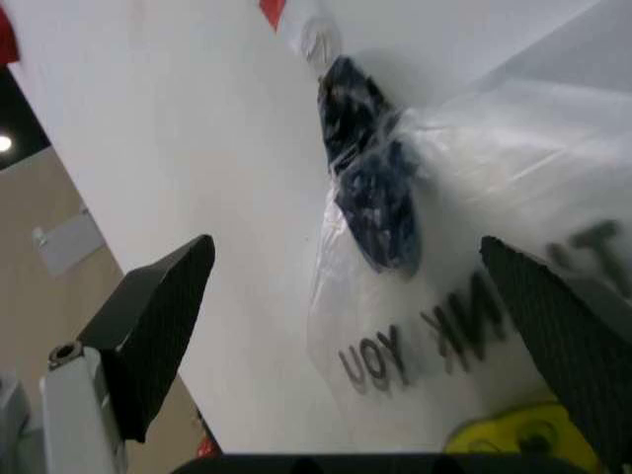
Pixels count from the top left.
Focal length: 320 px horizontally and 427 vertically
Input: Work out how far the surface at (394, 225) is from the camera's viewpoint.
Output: About 229 millimeters
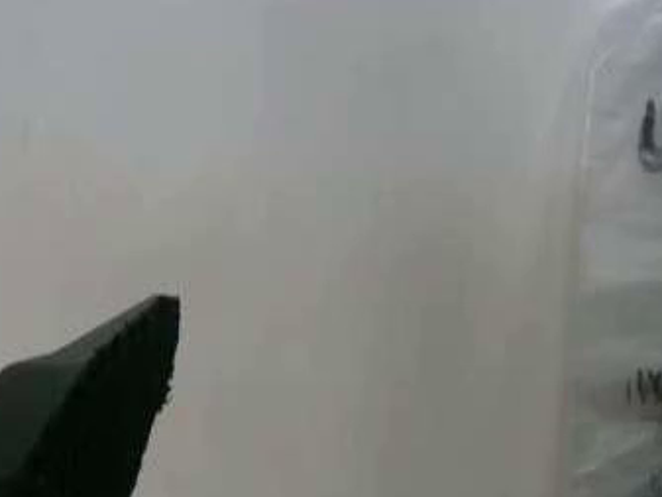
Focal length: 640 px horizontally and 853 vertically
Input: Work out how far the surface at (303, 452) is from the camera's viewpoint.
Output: About 584 millimeters
